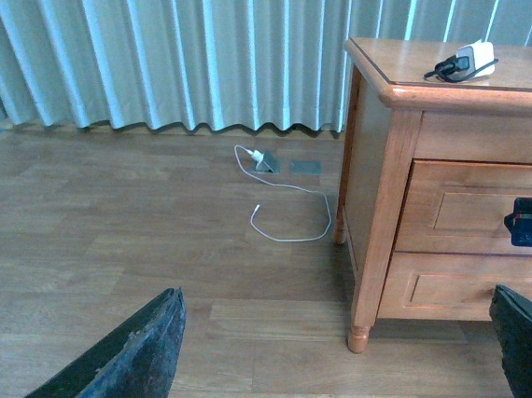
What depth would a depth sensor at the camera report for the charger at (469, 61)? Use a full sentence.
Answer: The estimated depth of the charger at (469, 61) from the camera is 43 cm.
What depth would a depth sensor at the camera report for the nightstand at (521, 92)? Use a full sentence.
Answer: The estimated depth of the nightstand at (521, 92) from the camera is 42 cm.
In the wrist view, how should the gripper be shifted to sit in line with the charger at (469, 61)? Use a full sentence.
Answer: The in-plane displacement between the gripper axis and the charger at (469, 61) amounts to 19 cm to the right and 2 cm up.
